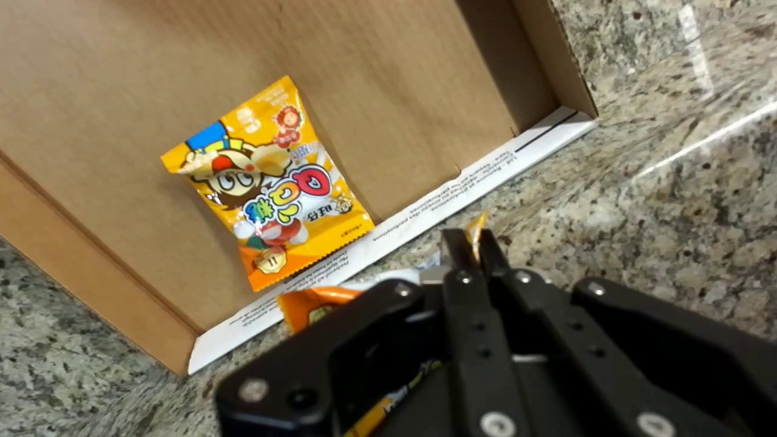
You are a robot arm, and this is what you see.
- I want to know how far the similar orange packet is from the camera.
- Roughly 11.3 inches.
- Hey, how wide's the similar orange packet?
- Somewhere near 3.2 inches.
